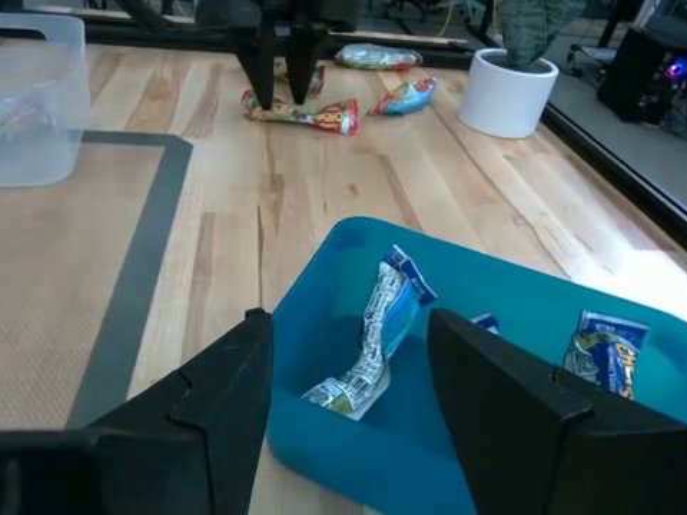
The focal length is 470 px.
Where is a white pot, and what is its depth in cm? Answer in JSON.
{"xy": [505, 99], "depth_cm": 51.3}
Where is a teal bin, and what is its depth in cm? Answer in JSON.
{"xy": [381, 458], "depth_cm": 17.5}
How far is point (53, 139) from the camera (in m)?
0.349
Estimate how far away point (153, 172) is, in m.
0.403
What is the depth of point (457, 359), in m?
0.089
